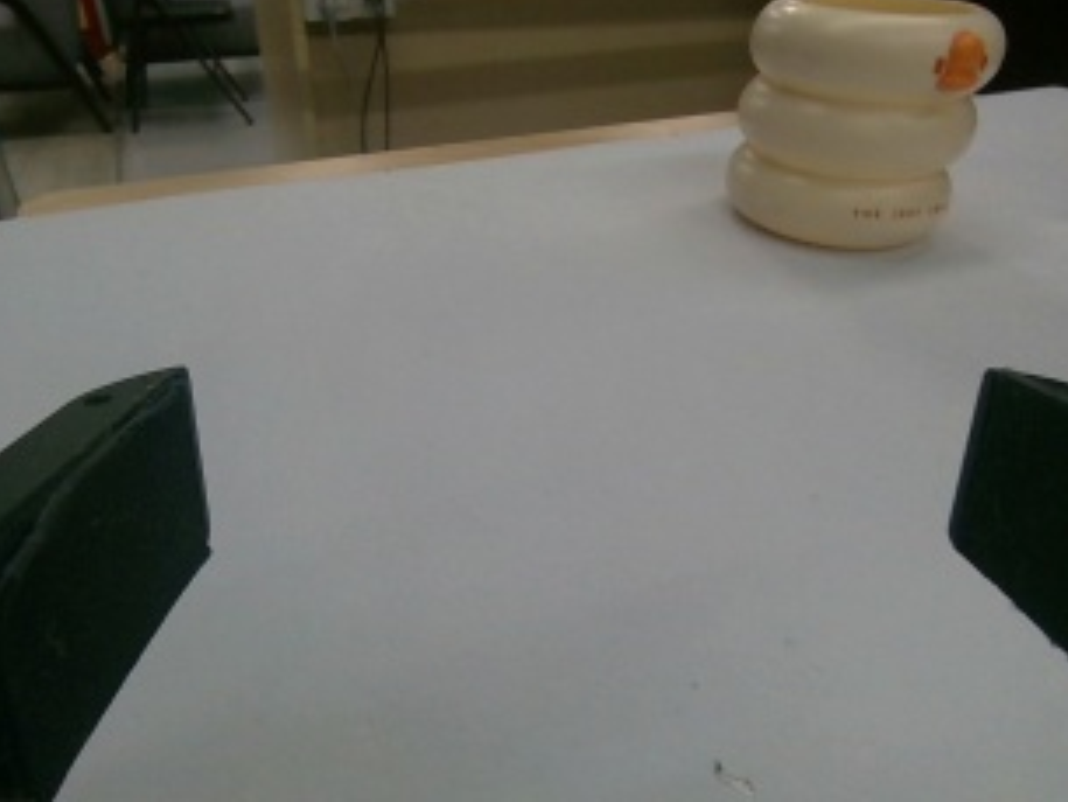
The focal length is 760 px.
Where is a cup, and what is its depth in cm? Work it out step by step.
Position in the image: (863, 120)
Edges: (740, 99), (971, 136)
Span in the image = sqrt((971 - 740)^2 + (136 - 99)^2) = 234 px
Real span: about 9.9 cm
Depth = focal length * real span / span in the image = 760 * 9.9 / 234 = 32.2 cm
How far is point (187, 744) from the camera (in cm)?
15.1
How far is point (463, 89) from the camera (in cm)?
156.0
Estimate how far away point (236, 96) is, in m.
3.126
